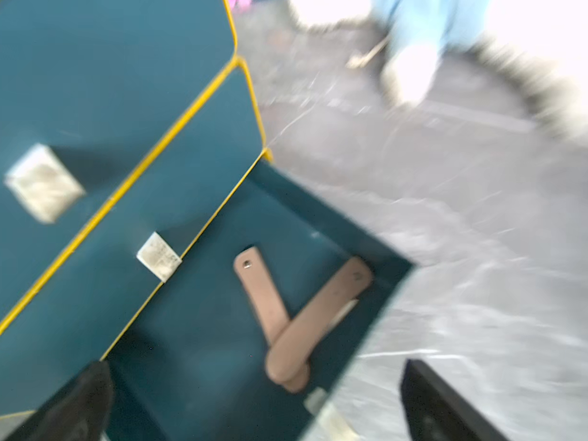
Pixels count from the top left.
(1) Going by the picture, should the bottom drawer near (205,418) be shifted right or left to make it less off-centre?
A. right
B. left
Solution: A. right
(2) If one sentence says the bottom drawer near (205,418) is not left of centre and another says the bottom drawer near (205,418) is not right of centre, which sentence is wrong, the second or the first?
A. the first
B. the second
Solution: A. the first
